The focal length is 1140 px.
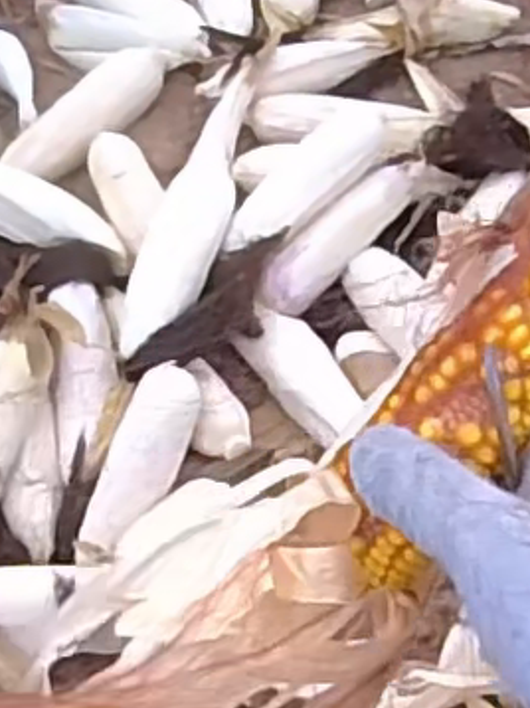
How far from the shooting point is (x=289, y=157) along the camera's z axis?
3.266 feet

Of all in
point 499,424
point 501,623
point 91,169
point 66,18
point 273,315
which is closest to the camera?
point 501,623

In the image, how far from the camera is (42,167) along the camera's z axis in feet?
3.44

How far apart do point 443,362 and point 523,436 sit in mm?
38

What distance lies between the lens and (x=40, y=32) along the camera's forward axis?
1240 mm

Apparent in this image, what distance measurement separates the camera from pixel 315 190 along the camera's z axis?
0.97 metres

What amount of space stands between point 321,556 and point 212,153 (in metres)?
0.71

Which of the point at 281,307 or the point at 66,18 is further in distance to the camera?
the point at 66,18

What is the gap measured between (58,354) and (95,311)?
49mm

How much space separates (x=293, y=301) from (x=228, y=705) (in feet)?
2.10

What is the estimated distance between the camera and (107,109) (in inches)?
42.26

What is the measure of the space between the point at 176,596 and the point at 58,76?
36.52 inches

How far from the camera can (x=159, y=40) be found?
1129 mm

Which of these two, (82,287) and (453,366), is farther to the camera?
(82,287)

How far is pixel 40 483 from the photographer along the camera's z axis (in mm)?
891

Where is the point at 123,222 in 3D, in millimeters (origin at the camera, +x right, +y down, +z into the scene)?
(-127, -119, 1023)

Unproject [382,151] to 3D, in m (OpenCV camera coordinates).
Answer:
(0.105, -0.181, 1.005)

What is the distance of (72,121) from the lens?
1.07m

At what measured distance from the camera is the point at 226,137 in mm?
1047

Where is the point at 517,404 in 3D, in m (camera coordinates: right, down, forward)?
(0.083, 0.016, 0.376)

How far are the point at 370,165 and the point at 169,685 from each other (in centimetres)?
71.2

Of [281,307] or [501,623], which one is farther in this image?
[281,307]

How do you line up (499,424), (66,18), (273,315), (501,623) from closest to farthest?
(501,623) → (499,424) → (273,315) → (66,18)
